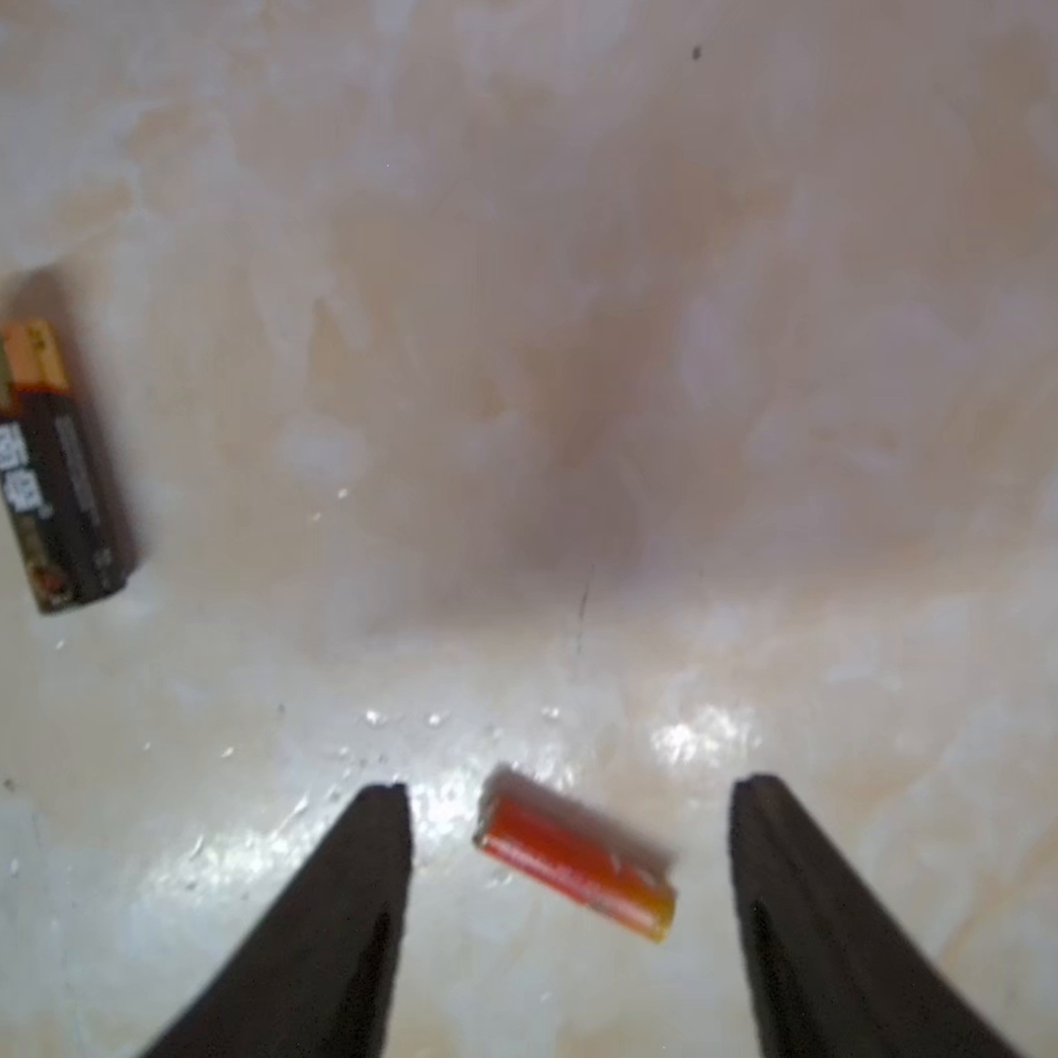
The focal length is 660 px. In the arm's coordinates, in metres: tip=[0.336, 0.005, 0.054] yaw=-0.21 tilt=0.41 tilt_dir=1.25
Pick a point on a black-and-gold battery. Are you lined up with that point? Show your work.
Black-and-gold battery: at (13, 369)
Going straight down, the gripper lands at: (555, 704)
Error right in the image: about -0.097 m
Error up in the image: about 0.063 m
Image right, in the arm's axes = (cos(yaw), sin(yaw)) = (cos(-0.21), sin(-0.21)) = (0.978, -0.208)
Image up, in the arm's axes = (-sin(yaw), cos(yaw)) = (0.208, 0.978)
Move = error right * image right + error up * image up = -0.097 * (0.978, -0.208) + 0.063 * (0.208, 0.978) = (-0.082, 0.082) m
Target = tip + move = (0.336, 0.005) + (-0.082, 0.082) = (0.254, 0.087) m
Distance to move = sqrt((-0.082)^2 + 0.082^2) = 0.116 m
Lined up (within 0.02 m)? 0.116 >= 0.02, so no
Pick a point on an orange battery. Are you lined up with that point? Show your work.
Orange battery: at (539, 846)
Going straight down, the gripper lands at: (555, 704)
Error right in the image: about -0.004 m
Error up in the image: about -0.026 m
Image right, in the arm's axes = (cos(yaw), sin(yaw)) = (cos(-0.21), sin(-0.21)) = (0.978, -0.208)
Image up, in the arm's axes = (-sin(yaw), cos(yaw)) = (0.208, 0.978)
Move = error right * image right + error up * image up = -0.004 * (0.978, -0.208) + (-0.026) * (0.208, 0.978) = (-0.009, -0.025) m
Target = tip + move = (0.336, 0.005) + (-0.009, -0.025) = (0.327, -0.020) m
Distance to move = sqrt((-0.009)^2 + (-0.025)^2) = 0.027 m
Lined up (within 0.02 m)? 0.027 >= 0.02, so no
